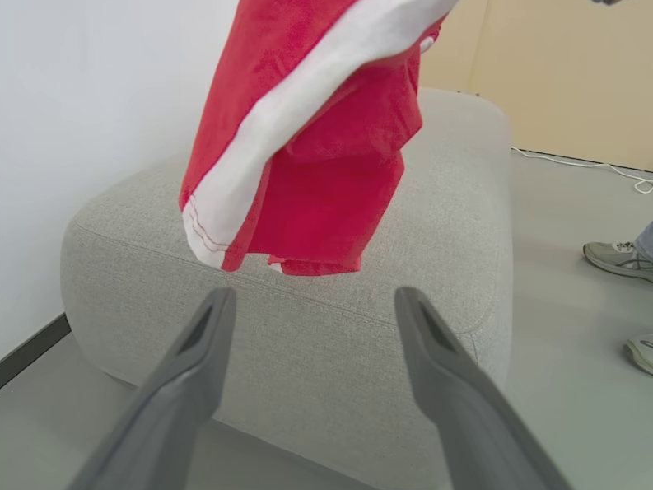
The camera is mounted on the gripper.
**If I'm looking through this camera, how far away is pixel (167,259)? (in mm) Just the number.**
426

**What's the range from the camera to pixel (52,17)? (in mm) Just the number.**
561

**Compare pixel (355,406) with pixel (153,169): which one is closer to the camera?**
pixel (355,406)

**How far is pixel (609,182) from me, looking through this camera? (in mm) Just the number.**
1575

